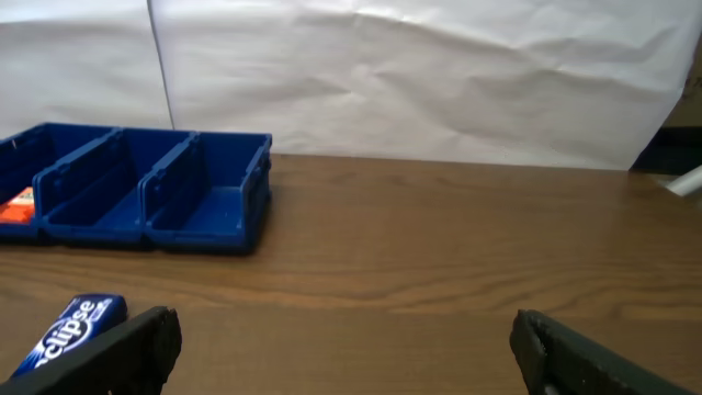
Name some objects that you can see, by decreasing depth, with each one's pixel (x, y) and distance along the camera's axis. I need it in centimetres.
- white tube: [688, 183]; 56.8 cm
- white paper sheet: [545, 82]; 53.5 cm
- white paper sheet: [80, 61]; 52.9 cm
- blue plastic bin: [213, 193]; 47.7 cm
- blue plastic bin: [26, 154]; 42.0 cm
- blue plastic bin: [92, 193]; 40.1 cm
- orange packet: [20, 210]; 37.1 cm
- blue eclipse gum pack: [87, 316]; 26.7 cm

